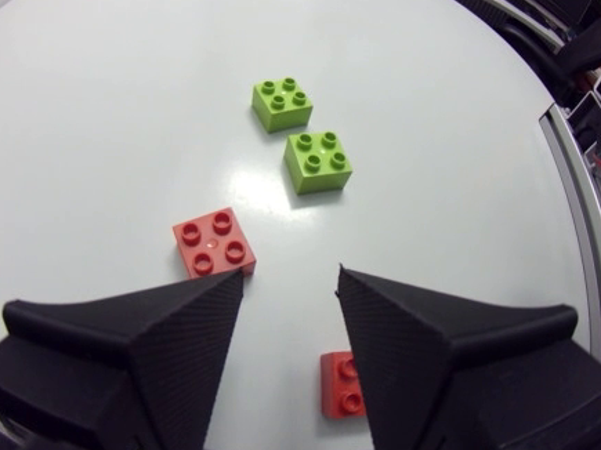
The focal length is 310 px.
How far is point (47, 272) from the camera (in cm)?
13.1
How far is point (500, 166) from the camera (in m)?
0.243
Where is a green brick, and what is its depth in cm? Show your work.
Location: (319, 167)
Opposite edges: (314, 134), (321, 190)
Size in the image = sqrt((321 - 314)^2 + (190 - 134)^2) = 56 px
Actual size: about 3.4 cm
Distance from the camera = focal length * actual size / size in the image = 310 * 3.4 / 56 = 18.8 cm
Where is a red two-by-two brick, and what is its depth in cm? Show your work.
Location: (212, 243)
Opposite edges: (182, 260), (245, 238)
Size in the image = sqrt((245 - 182)^2 + (260 - 238)^2) = 67 px
Actual size: about 3.1 cm
Distance from the camera = focal length * actual size / size in the image = 310 * 3.1 / 67 = 14.3 cm
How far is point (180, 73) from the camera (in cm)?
22.9
